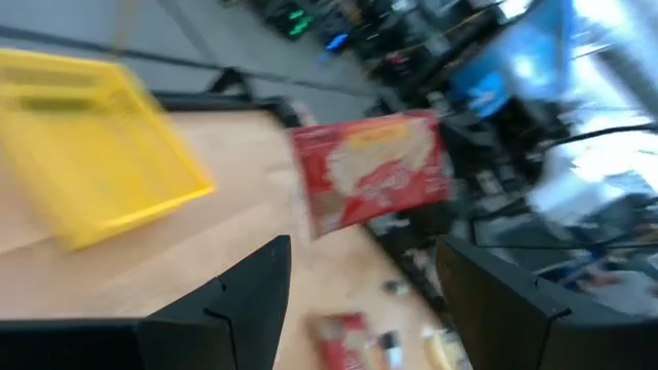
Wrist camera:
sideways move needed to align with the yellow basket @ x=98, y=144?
Left 22.6 cm.
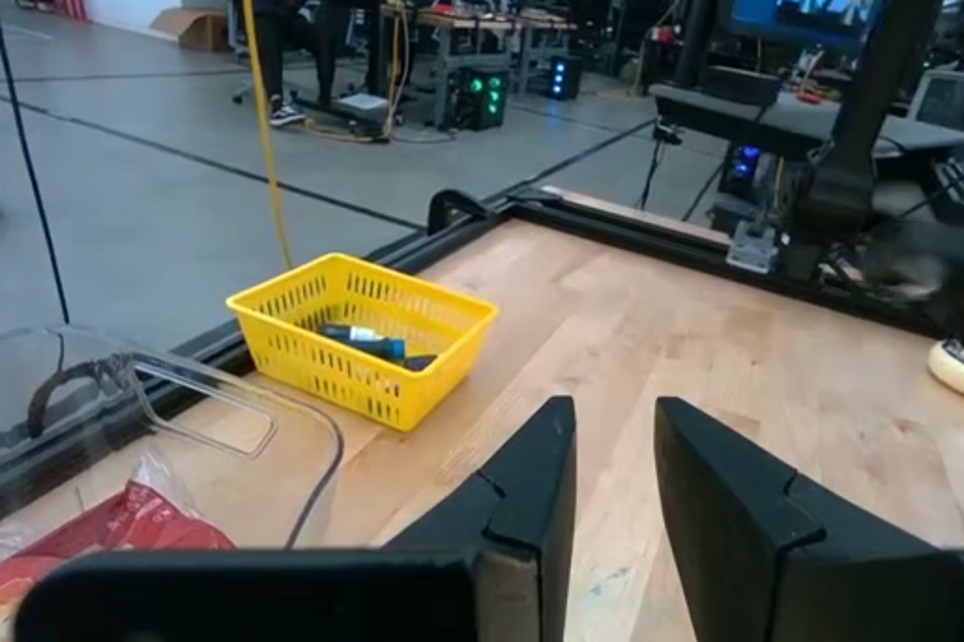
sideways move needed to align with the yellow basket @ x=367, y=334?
Left 15.5 cm.
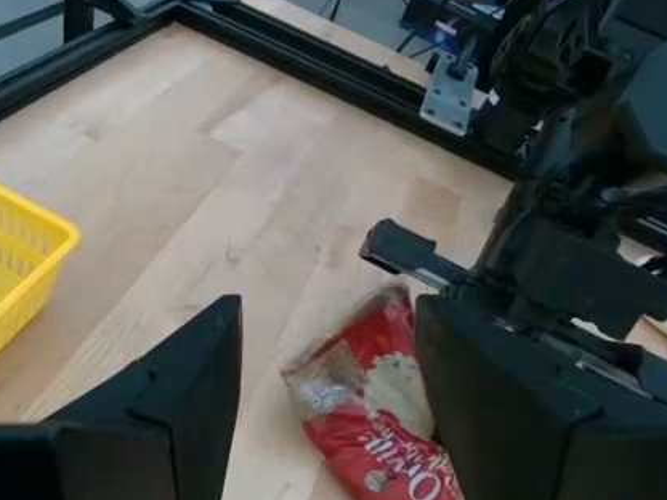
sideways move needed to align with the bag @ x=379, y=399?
Right 4.2 cm.
